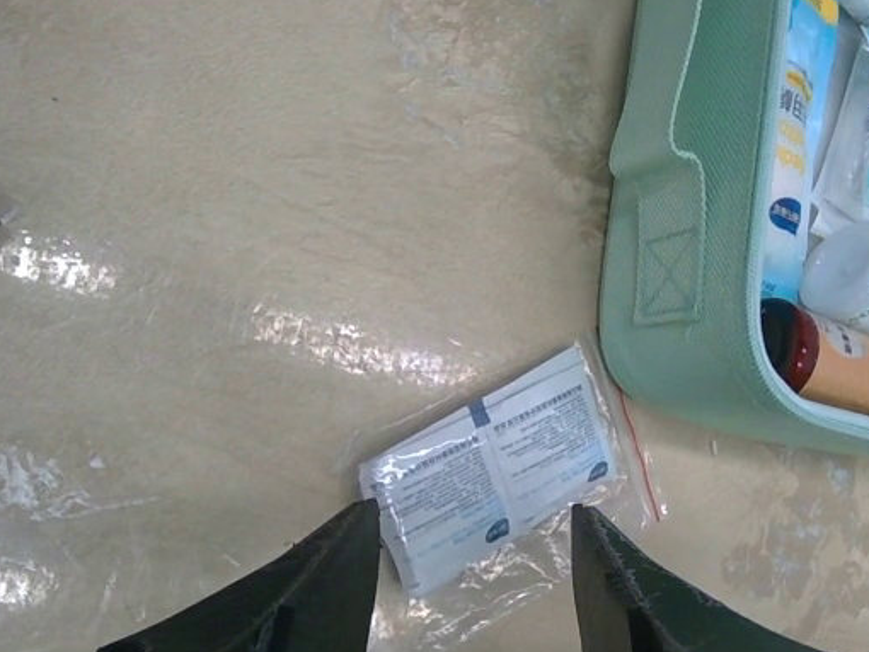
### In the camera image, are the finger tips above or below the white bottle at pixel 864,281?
below

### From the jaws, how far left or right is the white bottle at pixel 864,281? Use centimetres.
right 16.2 cm

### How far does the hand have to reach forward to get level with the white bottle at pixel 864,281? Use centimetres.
about 14.7 cm

